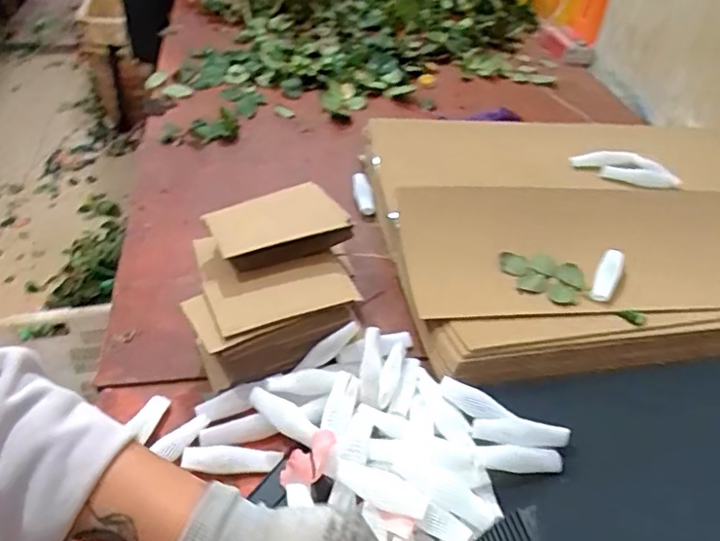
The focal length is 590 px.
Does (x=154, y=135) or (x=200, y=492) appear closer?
(x=200, y=492)

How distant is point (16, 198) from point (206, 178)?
1942 mm

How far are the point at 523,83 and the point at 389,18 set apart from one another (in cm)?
51.0

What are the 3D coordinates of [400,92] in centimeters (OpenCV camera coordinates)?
(8.0, -35.2, 116.7)

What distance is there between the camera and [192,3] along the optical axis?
62.39 inches

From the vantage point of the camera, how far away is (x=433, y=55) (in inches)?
52.90

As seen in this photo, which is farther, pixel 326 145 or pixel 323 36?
pixel 323 36

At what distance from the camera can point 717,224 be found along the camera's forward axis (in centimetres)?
81.3

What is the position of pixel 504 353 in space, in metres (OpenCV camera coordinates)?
(0.148, 0.085, 0.603)

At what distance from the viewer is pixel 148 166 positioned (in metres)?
0.908

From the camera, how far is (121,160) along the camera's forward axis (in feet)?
8.678

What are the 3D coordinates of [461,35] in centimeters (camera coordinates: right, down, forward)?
(24.6, -56.9, 142.4)

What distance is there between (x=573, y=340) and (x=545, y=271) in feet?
0.370

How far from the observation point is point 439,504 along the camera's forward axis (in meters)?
0.471

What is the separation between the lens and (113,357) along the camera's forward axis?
62.7 centimetres

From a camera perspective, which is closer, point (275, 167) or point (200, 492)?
point (200, 492)

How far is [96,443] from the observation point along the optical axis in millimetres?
345

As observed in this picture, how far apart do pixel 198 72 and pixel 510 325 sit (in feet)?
2.901

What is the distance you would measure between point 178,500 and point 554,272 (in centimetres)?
52.1

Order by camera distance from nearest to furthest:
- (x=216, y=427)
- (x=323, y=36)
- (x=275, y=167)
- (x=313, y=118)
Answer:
(x=216, y=427), (x=275, y=167), (x=313, y=118), (x=323, y=36)

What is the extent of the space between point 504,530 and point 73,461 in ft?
0.787

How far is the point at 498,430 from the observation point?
54.6 centimetres

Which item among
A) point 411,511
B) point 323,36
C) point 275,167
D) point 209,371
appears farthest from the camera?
point 323,36
